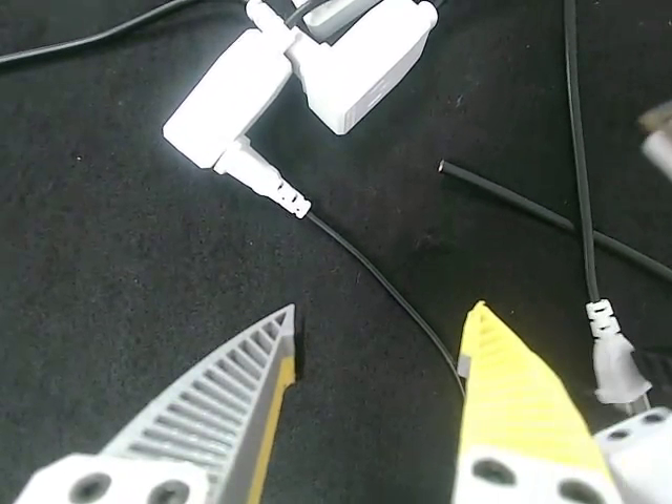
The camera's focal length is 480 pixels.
At what distance from the camera does the point at (435, 124) appear? Use m. Number only.
0.195
How far from the point at (669, 322) is the point at (70, 418)? Use m. Number only.
0.246
Find a white socket block and give the pixel.
(357, 62)
Where in the image can you see an angled plug?
(226, 100)
